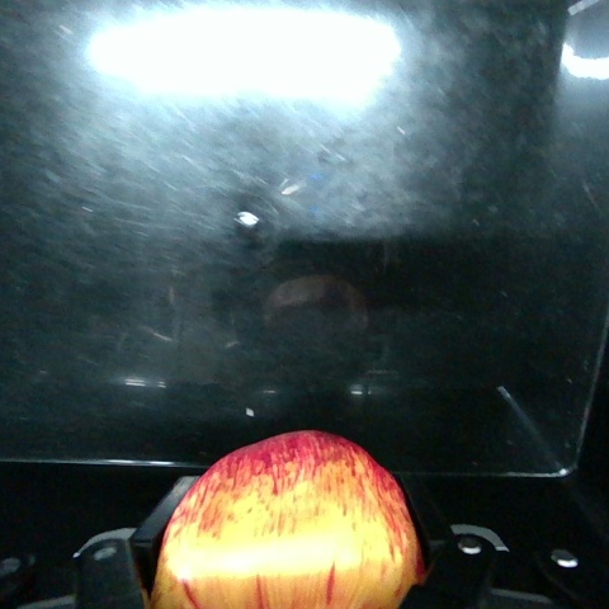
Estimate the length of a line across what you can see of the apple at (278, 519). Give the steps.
Real size: about 5.8 cm
Opposite edges: (170, 519), (410, 519)
Size in pixels = 410 - 170 = 240 px
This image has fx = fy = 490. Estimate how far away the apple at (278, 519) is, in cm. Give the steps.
Distance = focal length * real size / size in pixels = 490 * 5.8 / 240 = 11.8 cm
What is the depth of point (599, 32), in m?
0.17
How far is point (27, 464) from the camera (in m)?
0.21
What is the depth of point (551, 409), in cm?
21.2
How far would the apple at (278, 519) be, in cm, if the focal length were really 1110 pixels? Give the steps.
Distance = focal length * real size / size in pixels = 1110 * 5.8 / 240 = 26.8 cm
